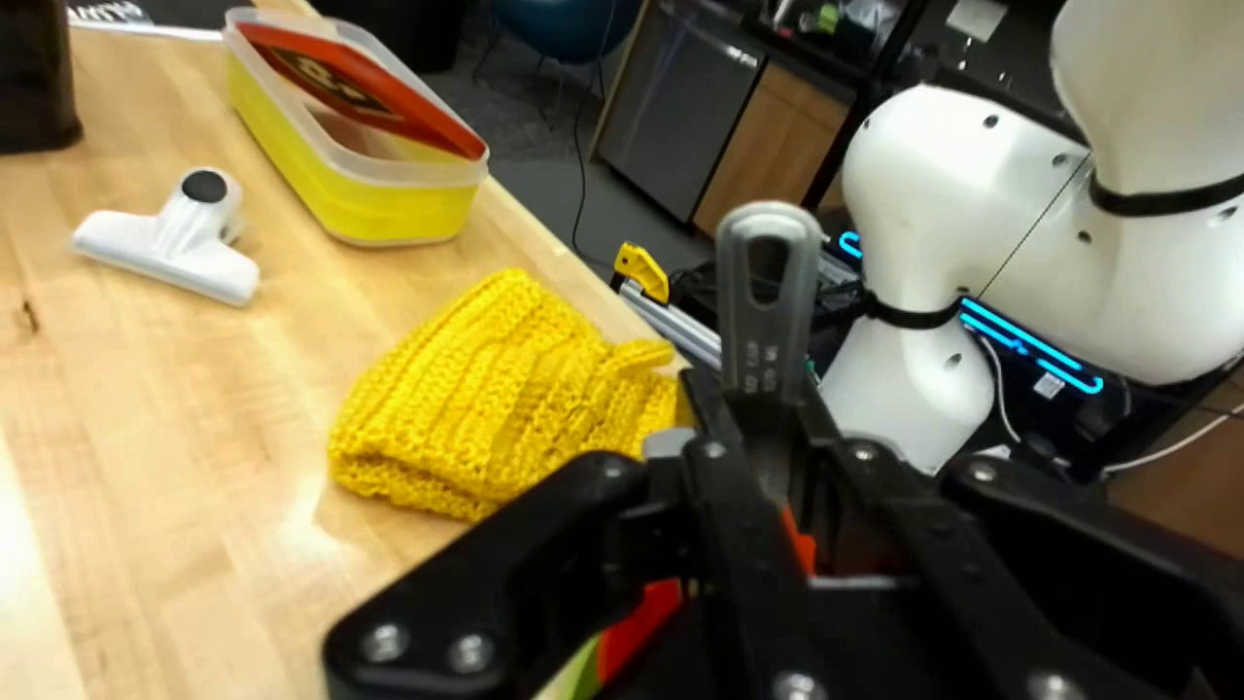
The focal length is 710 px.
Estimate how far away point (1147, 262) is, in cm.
40.6
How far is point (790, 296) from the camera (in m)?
0.152
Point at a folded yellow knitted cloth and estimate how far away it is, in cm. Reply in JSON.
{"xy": [505, 408], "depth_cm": 34.3}
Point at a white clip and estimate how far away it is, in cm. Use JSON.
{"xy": [176, 237], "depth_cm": 37.6}
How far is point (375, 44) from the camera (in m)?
0.571
